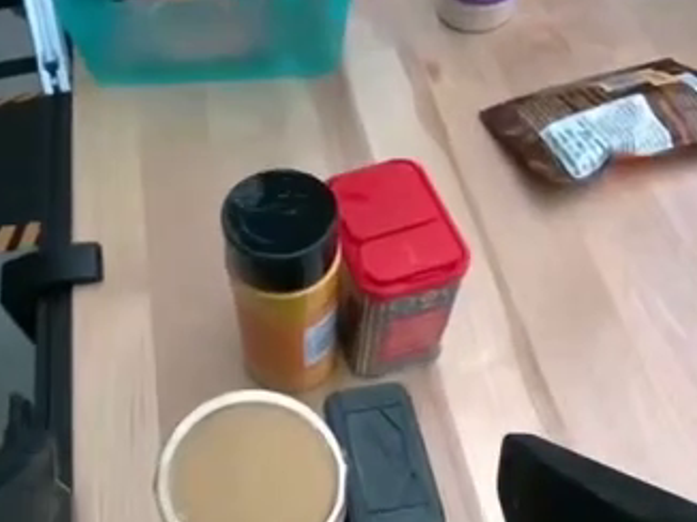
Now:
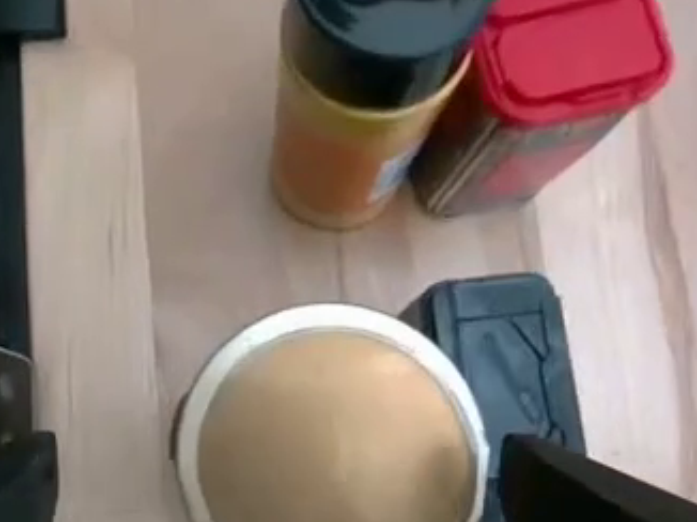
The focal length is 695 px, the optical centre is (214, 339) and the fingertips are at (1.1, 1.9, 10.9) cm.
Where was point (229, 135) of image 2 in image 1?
[212, 336]
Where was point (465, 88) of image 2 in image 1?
[350, 282]
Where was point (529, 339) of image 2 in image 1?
[394, 422]
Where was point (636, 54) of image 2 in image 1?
[445, 251]
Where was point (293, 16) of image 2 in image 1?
[228, 247]
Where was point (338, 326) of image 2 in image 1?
[247, 400]
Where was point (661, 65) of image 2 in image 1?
[462, 256]
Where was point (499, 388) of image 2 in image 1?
[377, 456]
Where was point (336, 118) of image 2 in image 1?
[266, 303]
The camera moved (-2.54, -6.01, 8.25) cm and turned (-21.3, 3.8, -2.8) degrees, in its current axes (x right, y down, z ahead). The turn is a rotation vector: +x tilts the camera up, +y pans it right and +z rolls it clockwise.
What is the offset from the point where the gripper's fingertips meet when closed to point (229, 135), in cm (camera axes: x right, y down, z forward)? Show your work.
Match in image 1: (212, 336)
Lens distortion: small
With the camera's turn undone = (212, 336) rotated by (21.3, -3.8, 2.8) degrees = (170, 63)
Parallax in y = 63 - 135 = -72 px
Pixels from centre = 63 - 339 = -276 px
Depth = (focal length · move down - pixels from centre · move ahead) / parallax = (695 · (-6.01) - (-276) · 8.25) / (-72) = (-4176.95 - (-2277)) / (-72) = -1899.95 / (-72) = 26.4 cm
Right of the camera = (x - centre x) · depth / focal length = (229 - 214) · 26.4 / 695 = 0.6 cm
Down from the camera = (y - centre y) · depth / focal length = (135 - 339) · 26.4 / 695 = -7.7 cm
Offset = (right, down, depth) - fingertips = (0.6, -7.7, 26.4) - (1.1, 1.9, 10.9) = (-0.5, -9.6, 15.5) cm
Between the fingers? no
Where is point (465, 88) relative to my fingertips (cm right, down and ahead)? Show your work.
Match in image 1: (350, 282)
Lens distortion: small
With the camera's turn undone = (350, 282) rotated by (21.3, -3.8, 2.8) degrees = (324, 9)
Parallax in x = 324 - 465 = -141 px
Pixels from centre = 324 - 214 = 110 px
Depth = (focal length · move right - pixels from centre · move ahead) / parallax = (695 · (-2.54) - 110 · 8.25) / (-141) = (-1765.3 - 907.5) / (-141) = -2672.8 / (-141) = 19.0 cm
Right of the camera = (x - centre x) · depth / focal length = (465 - 214) · 19.0 / 695 = 6.9 cm
Down from the camera = (y - centre y) · depth / focal length = (88 - 339) · 19.0 / 695 = -6.9 cm
Offset = (right, down, depth) - fingertips = (6.9, -6.9, 19.0) - (1.1, 1.9, 10.9) = (5.8, -8.8, 8.1) cm
Between the fingers? no
